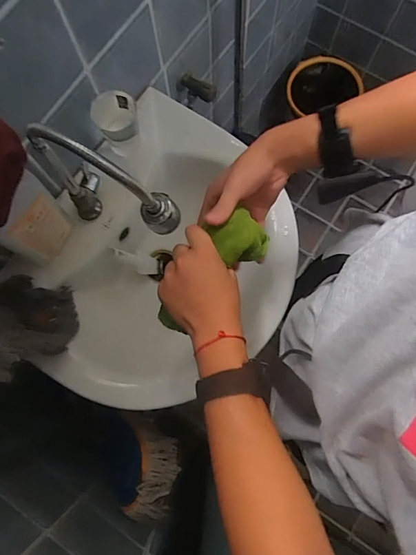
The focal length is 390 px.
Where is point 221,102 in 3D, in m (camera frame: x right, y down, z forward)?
(0.036, -0.472, 1.064)

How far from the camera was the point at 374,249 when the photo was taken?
355 mm

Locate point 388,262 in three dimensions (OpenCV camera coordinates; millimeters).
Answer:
(158, -13, 345)

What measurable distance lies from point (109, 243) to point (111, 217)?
4.6cm

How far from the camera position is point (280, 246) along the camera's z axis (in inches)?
26.98

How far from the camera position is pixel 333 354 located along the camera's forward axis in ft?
1.154

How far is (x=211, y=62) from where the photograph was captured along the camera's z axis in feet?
2.940

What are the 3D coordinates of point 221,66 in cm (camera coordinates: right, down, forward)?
(3.2, -49.8, 93.1)

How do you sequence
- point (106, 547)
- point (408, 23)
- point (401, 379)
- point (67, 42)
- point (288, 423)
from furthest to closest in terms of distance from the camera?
1. point (408, 23)
2. point (106, 547)
3. point (67, 42)
4. point (288, 423)
5. point (401, 379)

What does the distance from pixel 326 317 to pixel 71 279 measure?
0.475 m

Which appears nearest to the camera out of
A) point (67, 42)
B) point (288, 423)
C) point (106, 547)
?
point (288, 423)

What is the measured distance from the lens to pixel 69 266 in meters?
0.680

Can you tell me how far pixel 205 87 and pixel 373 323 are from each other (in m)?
0.679

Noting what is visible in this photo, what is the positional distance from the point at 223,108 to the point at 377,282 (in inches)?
34.61

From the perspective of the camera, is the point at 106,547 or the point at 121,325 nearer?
the point at 106,547

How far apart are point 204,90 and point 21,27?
44.4cm

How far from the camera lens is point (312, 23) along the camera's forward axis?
1.354m

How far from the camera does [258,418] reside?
37.4 centimetres

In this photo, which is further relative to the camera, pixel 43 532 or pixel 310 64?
pixel 310 64

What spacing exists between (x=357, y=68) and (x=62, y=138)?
133.0 cm

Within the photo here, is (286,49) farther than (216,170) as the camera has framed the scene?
Yes

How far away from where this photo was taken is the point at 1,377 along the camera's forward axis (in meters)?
0.474

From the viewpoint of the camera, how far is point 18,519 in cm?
57.3
